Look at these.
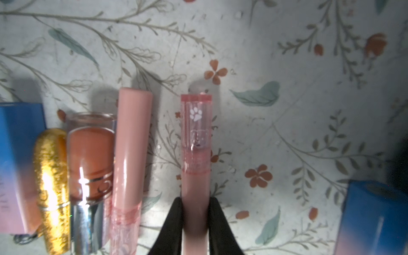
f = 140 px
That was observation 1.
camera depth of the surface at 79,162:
0.07 meters.
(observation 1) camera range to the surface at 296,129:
0.09 meters.
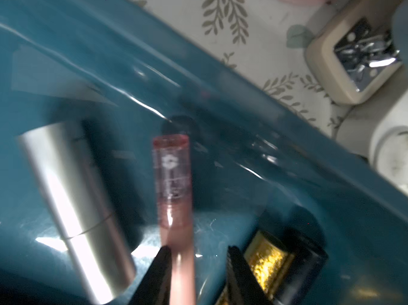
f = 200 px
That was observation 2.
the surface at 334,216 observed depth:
0.10 meters.
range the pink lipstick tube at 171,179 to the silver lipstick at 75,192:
0.04 meters.
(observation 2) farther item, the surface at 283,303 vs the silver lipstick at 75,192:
The surface at 283,303.
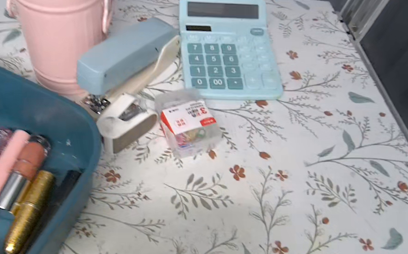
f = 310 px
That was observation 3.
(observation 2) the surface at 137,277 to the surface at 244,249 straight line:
0.06 meters.
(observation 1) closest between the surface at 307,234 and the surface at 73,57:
The surface at 73,57.
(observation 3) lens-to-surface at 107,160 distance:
0.31 meters.
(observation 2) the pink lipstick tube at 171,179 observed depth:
0.09 meters.
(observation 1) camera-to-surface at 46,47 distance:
0.08 meters.
